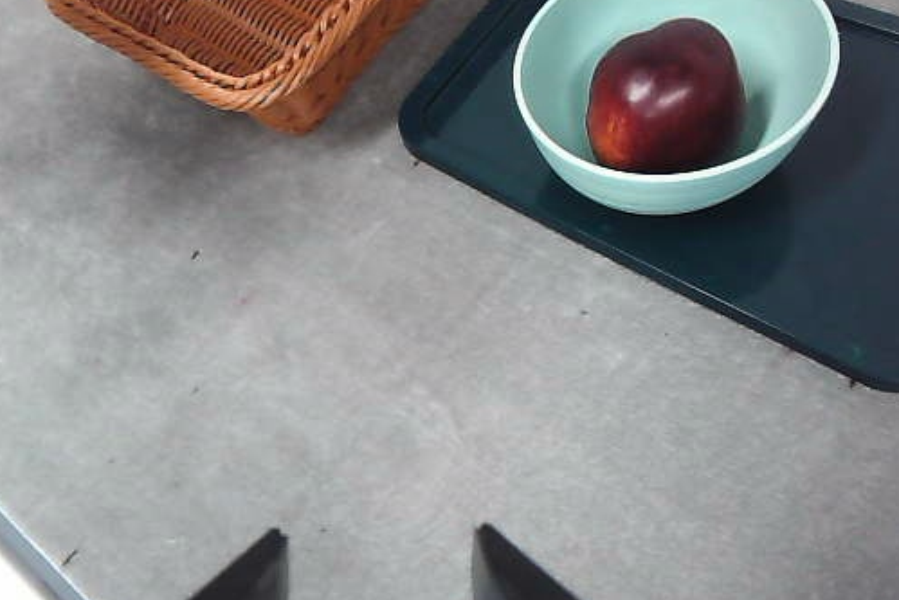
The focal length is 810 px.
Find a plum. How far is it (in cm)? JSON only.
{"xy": [667, 96], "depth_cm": 31.2}
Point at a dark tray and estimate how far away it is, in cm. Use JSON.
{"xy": [849, 300], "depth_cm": 31.5}
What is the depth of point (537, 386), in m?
0.338
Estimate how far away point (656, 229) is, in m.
0.350
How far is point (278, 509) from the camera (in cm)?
34.4
